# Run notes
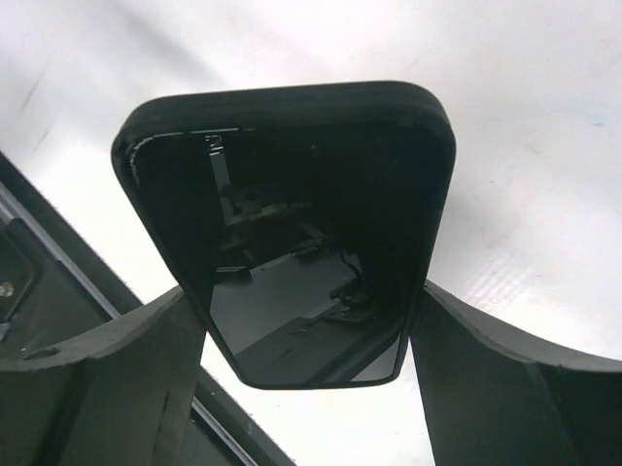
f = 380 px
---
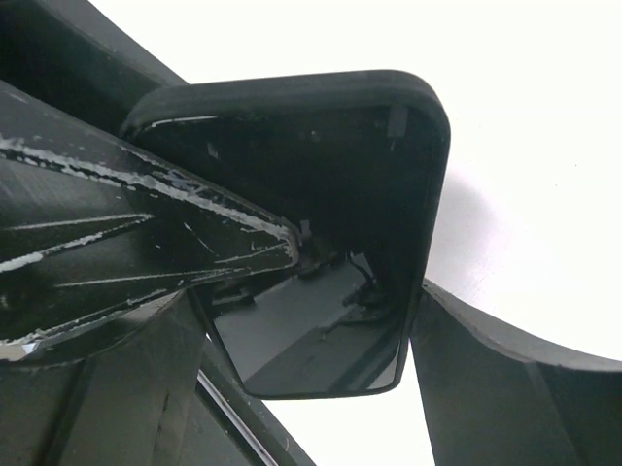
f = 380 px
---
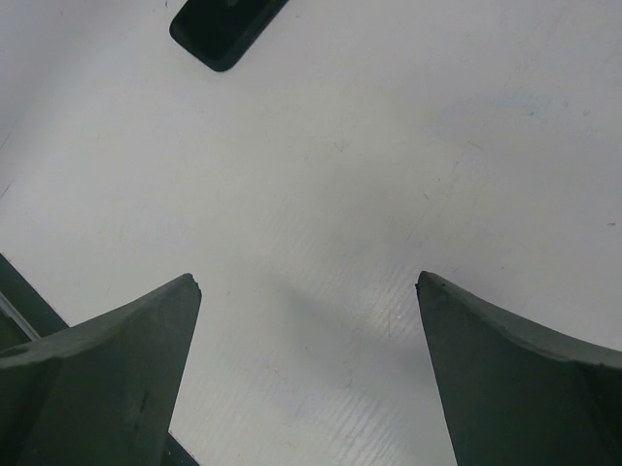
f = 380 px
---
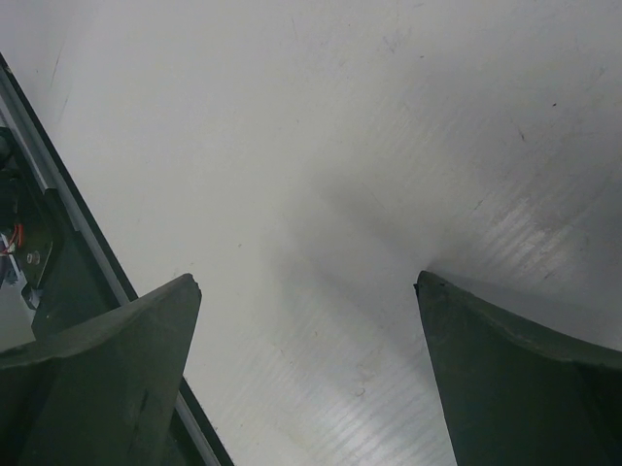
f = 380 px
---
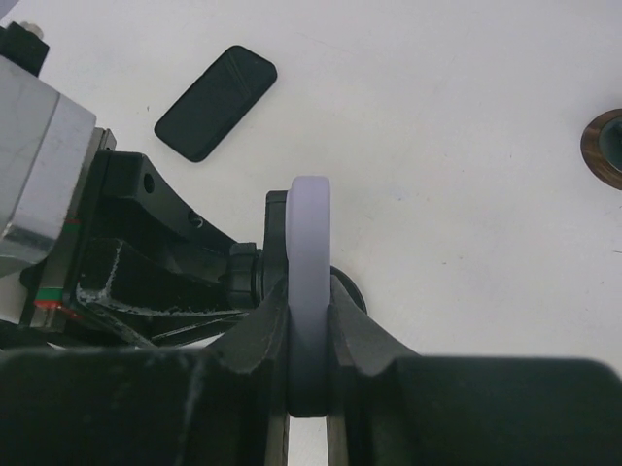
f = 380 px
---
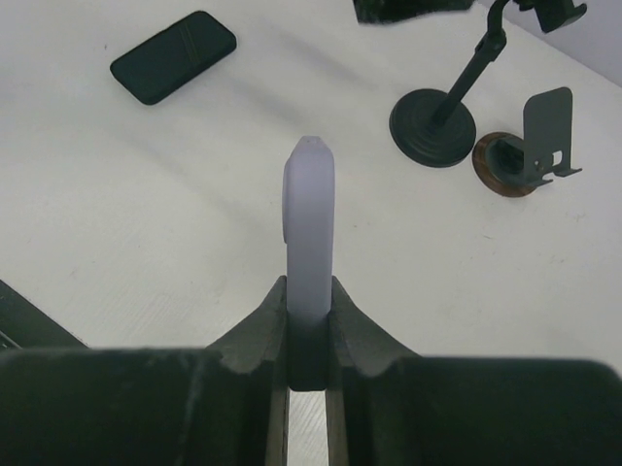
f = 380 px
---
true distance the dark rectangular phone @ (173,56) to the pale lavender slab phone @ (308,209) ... 45.8 cm.
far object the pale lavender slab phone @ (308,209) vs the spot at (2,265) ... The spot at (2,265).
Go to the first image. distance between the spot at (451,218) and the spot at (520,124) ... 7.1 cm.
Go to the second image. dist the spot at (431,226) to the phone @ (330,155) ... 3.5 cm.
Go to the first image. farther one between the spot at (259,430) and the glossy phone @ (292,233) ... The spot at (259,430).
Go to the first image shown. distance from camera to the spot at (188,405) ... 11.8 cm.
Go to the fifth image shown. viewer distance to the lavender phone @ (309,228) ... 10.2 cm.
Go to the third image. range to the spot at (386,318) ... 22.9 cm.
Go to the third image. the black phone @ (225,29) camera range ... 30.2 cm.
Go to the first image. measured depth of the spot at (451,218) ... 24.6 cm.
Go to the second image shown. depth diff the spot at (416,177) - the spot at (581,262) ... -10.8 cm.
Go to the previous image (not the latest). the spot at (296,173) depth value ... 40.8 cm.
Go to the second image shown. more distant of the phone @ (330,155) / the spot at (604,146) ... The spot at (604,146).
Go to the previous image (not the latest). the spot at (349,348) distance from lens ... 7.8 cm.
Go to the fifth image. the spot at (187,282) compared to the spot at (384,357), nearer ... The spot at (384,357).
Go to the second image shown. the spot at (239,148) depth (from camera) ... 8.3 cm.
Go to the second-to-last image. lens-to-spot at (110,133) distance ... 15.7 cm.
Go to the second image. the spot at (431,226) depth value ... 9.9 cm.
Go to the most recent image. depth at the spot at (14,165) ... 40.4 cm.
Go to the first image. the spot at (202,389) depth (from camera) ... 29.9 cm.
